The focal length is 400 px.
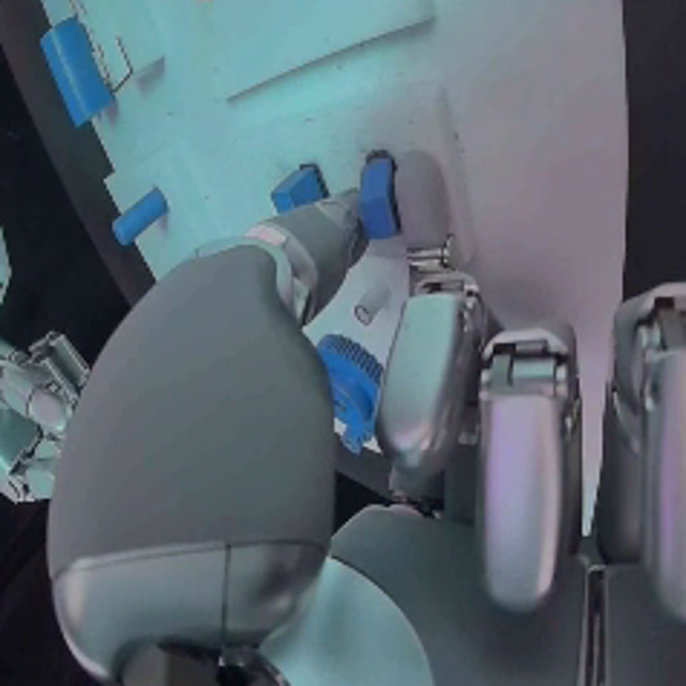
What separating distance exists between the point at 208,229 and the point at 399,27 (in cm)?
18.5

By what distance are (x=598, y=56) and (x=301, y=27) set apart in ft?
0.304

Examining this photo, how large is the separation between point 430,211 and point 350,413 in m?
0.146

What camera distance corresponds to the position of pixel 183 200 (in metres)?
0.246

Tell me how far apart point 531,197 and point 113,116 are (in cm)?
30.1

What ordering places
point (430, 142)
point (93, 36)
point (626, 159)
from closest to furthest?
point (626, 159)
point (430, 142)
point (93, 36)

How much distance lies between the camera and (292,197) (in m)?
0.142

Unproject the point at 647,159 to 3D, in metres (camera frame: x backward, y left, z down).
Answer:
(-0.081, -0.083, -0.038)

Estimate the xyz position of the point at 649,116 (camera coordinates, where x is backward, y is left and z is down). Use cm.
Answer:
(-7.4, -8.0, -4.6)

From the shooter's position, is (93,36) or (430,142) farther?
(93,36)

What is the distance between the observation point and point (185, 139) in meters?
0.207

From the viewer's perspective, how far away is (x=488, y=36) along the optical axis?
0.287ft

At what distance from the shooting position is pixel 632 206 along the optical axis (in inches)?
3.58

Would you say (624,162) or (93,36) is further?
(93,36)

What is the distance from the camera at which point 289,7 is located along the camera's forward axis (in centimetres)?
11.0

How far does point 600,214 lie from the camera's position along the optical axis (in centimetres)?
9.8

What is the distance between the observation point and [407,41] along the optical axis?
10.2cm

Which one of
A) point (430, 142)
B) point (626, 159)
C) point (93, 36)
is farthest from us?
point (93, 36)

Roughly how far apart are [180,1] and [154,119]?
9.3 centimetres

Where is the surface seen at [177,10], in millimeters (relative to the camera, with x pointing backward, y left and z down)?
(-145, 79, -119)

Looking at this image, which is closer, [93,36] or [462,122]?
[462,122]

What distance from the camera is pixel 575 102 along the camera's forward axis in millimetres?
84
